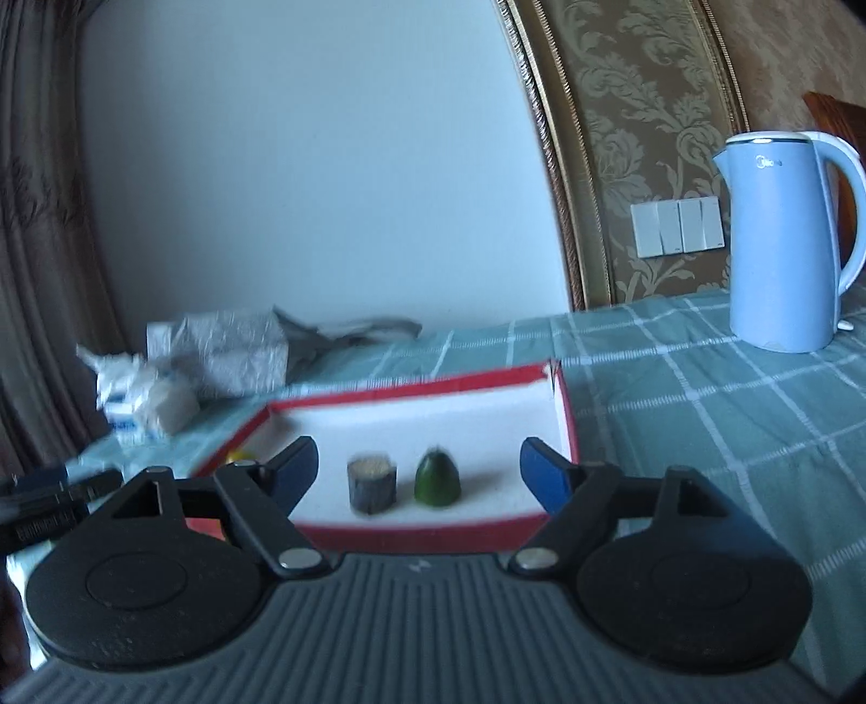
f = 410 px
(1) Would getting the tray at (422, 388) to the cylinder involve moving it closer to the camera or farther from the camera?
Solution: Closer.
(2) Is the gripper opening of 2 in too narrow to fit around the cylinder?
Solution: No.
